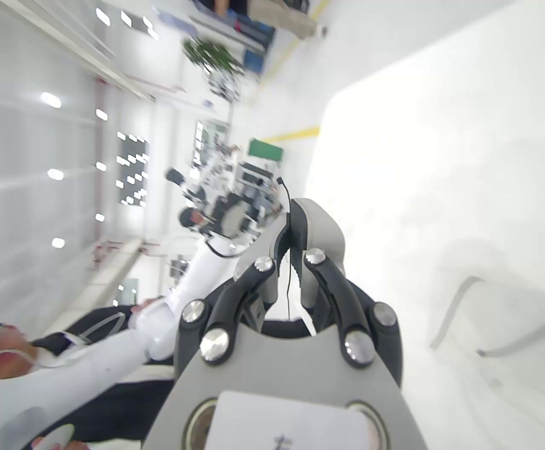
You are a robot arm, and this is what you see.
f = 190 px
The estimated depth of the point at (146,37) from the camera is 5.19 m.
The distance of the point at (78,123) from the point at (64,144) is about 0.71 m.
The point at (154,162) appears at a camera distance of 5.92 m.
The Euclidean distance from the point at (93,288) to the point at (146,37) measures 6.88 m.
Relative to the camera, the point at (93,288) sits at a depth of 4.98 m.
